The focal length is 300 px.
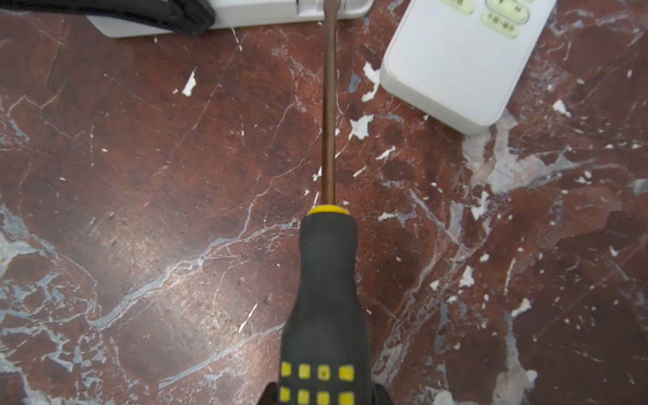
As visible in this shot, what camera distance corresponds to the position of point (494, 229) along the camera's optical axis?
0.463ft

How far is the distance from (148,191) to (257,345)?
8.5 cm

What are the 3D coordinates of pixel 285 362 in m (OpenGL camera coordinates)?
(-0.009, -0.037, -0.071)

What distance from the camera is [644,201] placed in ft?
0.47

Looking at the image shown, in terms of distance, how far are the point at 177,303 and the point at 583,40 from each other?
22.5 cm

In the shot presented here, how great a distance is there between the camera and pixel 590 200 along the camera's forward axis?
14.3 centimetres

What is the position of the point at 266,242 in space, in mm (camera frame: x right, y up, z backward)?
(-27, -18, -140)

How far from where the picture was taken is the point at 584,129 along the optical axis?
0.479ft

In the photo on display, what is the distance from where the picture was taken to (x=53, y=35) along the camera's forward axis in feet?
0.49

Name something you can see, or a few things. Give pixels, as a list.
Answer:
- screwdriver [326, 288]

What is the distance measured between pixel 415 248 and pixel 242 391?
10.1 centimetres

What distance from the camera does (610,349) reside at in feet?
0.45

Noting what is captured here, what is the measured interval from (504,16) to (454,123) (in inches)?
1.78

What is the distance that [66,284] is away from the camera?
0.14 meters

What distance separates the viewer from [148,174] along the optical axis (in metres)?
0.14
